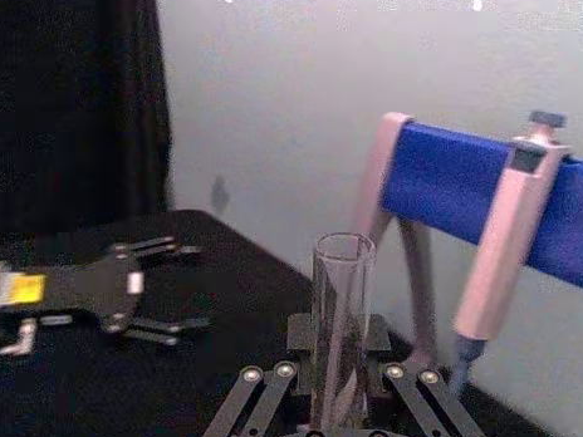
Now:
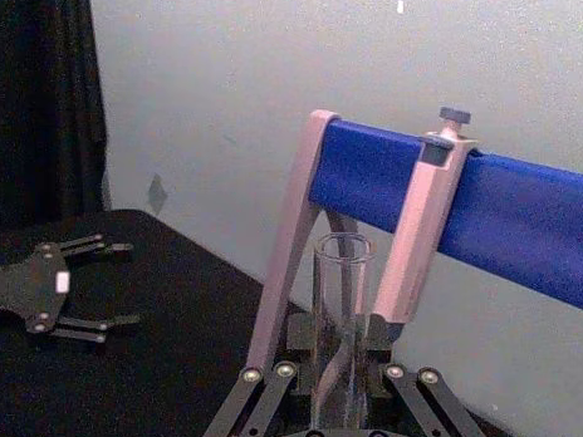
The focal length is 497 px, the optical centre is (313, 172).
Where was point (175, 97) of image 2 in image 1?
[239, 99]
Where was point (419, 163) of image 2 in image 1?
[506, 170]
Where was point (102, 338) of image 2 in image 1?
[172, 340]
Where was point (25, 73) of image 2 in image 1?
[97, 77]
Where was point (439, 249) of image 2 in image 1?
[527, 262]
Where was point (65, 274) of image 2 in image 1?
[138, 275]
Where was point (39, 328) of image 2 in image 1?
[114, 328]
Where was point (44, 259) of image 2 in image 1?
[117, 259]
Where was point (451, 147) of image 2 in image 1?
[544, 153]
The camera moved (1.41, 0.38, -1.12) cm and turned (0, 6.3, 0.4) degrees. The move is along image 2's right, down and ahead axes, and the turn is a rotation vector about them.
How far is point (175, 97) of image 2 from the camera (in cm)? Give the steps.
In image 1: (239, 99)
Lens distortion: small
With the camera's turn undone = (239, 99) rotated by (0, -6.3, -0.4) degrees = (181, 98)
Disparity in x = 181 − 175 = 6 px, too small to triangulate
Estimated depth ≈ 77.0 cm
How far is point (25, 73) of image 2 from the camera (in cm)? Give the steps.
In image 1: (97, 77)
Lens distortion: small
With the camera's turn undone = (97, 77) rotated by (0, -6.3, -0.4) degrees = (28, 73)
Disparity in x = 28 − 25 = 3 px, too small to triangulate
Estimated depth ≈ 89.8 cm
